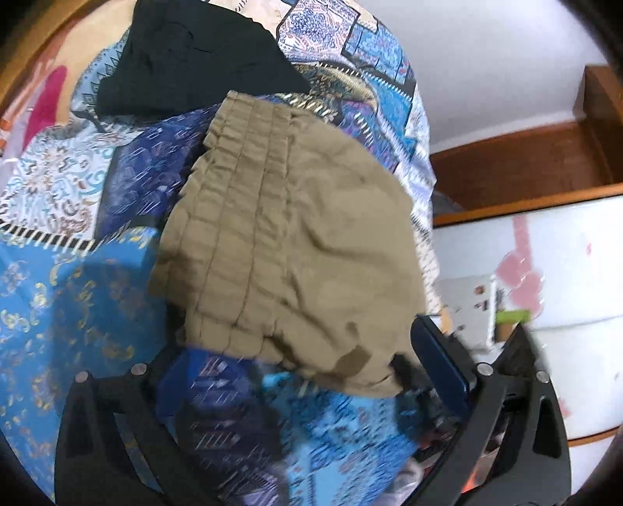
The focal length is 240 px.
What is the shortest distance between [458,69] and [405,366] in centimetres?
188.7

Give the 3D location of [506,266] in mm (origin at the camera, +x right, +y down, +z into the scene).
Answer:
(1132, 88, 1058)

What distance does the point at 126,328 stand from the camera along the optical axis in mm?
85

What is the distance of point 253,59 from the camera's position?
0.820 feet

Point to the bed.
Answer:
(70, 295)

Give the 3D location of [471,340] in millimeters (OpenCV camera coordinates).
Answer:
(695, 392, 826)

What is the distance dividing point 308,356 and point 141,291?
9.0 cm

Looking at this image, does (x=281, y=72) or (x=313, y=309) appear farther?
(x=281, y=72)

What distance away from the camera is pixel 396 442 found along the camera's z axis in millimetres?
139

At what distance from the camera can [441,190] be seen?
1977mm

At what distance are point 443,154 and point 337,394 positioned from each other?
2496 mm

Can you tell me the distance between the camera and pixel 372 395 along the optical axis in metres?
0.140

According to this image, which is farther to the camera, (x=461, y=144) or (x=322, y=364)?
(x=461, y=144)

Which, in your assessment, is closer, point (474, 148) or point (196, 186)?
point (196, 186)

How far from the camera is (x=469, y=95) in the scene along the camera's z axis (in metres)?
1.291

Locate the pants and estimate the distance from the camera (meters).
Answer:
(288, 241), 0.125 meters

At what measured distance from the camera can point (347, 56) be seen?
42.8 centimetres

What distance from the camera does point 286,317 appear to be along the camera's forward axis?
0.366 feet

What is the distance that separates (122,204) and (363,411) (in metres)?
0.223
